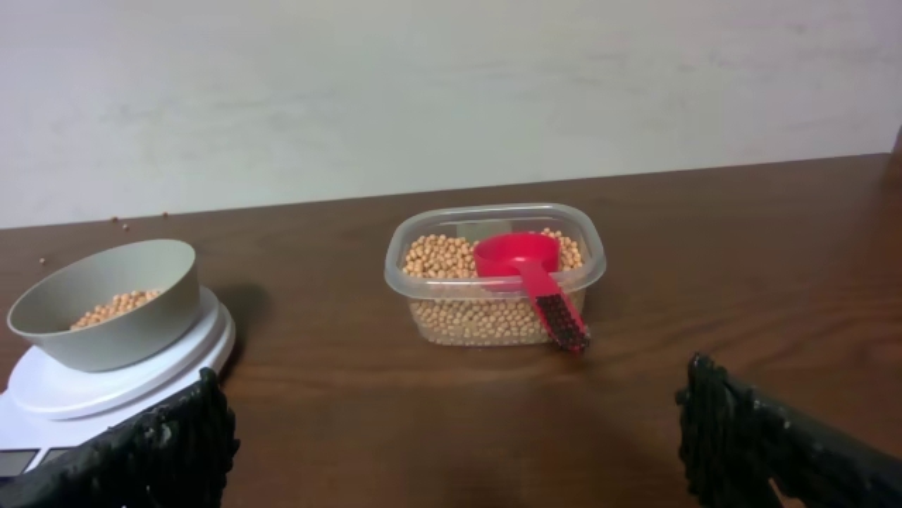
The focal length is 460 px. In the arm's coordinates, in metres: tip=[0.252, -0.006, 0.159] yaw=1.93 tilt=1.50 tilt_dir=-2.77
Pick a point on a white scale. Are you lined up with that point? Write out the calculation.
White scale: at (64, 402)
Going straight down, the gripper lands: below the picture
Offset right in the picture ~ -0.270 m
Offset up in the picture ~ 0.146 m
Picture right, in the arm's axes = (cos(yaw), sin(yaw)) = (cos(1.93), sin(1.93)) = (-0.352, 0.936)
Picture up, in the arm's axes = (-sin(yaw), cos(yaw)) = (-0.936, -0.352)
Move = offset right * picture right + offset up * picture up = -0.270 * (-0.352, 0.936) + 0.146 * (-0.936, -0.352) = (-0.042, -0.304) m
Target = tip + move = (0.252, -0.006) + (-0.042, -0.304) = (0.210, -0.310) m
Distance to move = sqrt((-0.042)**2 + (-0.304)**2) = 0.307 m
Lined up (within 0.02 m)? 0.307 >= 0.02, so no
